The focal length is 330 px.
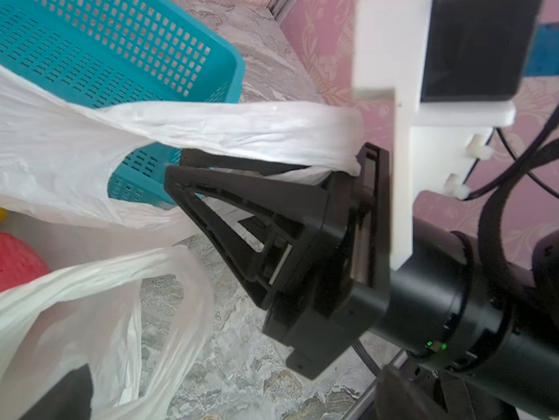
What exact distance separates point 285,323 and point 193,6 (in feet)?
2.142

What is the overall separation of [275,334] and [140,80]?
1.397 feet

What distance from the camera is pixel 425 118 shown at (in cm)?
11.0

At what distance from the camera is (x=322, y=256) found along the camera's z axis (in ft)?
0.451

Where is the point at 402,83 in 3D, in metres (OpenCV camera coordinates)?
(0.036, -0.036, 0.106)

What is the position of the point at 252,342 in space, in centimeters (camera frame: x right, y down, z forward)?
(-3.5, 14.5, 39.5)

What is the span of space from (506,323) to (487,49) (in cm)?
10.4

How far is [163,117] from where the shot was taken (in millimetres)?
134

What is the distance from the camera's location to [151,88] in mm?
459

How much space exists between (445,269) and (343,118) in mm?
73

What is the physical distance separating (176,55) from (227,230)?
36.4cm

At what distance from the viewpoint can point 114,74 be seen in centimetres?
43.1

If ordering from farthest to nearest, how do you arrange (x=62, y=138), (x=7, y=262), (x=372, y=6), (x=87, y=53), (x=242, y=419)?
(x=87, y=53) → (x=242, y=419) → (x=7, y=262) → (x=62, y=138) → (x=372, y=6)

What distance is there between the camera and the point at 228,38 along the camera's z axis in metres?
0.638

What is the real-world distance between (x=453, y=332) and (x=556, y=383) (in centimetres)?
4.2

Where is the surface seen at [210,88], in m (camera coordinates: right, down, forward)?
(-0.102, -0.163, 0.461)

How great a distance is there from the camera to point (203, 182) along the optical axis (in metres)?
0.151

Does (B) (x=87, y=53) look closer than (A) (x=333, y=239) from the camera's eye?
No

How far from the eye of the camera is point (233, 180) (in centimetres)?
14.6

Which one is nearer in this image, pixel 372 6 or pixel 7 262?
pixel 372 6

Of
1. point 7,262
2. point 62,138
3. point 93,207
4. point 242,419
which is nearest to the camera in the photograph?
point 62,138

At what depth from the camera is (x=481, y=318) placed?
0.148 m
